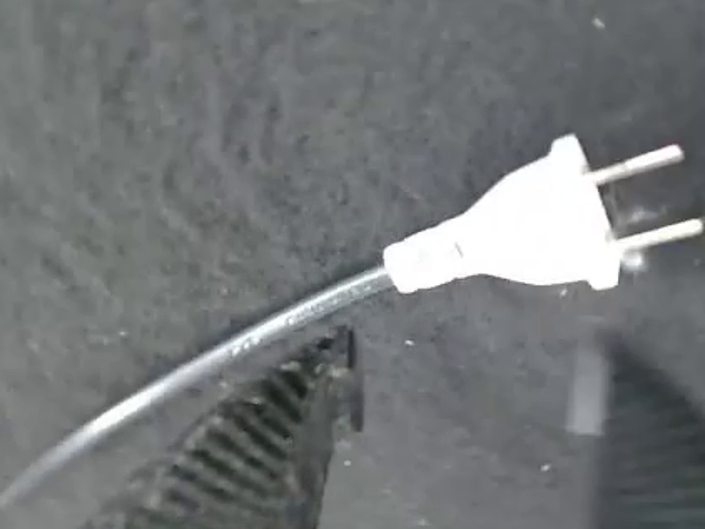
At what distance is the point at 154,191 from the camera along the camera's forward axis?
0.138 meters

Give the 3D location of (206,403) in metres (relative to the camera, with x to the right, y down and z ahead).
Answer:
(-0.032, 0.030, 0.171)

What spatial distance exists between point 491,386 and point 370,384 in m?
0.025

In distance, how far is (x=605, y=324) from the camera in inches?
5.55

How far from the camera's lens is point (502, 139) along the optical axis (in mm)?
122

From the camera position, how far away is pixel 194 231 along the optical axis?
14.2 cm

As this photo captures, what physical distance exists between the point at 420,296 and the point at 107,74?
2.61 inches

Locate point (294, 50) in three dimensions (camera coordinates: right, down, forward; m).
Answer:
(-0.009, -0.033, 0.118)

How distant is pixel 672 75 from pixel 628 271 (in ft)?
0.121

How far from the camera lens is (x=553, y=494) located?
0.172 meters

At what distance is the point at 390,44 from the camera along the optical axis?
0.115m

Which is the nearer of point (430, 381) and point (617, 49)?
point (617, 49)

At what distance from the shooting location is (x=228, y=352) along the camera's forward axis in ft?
0.525

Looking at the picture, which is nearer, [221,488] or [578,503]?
[221,488]

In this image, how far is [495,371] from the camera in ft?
0.498

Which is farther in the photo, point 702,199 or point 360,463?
point 360,463

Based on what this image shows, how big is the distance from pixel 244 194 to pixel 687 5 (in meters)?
0.078
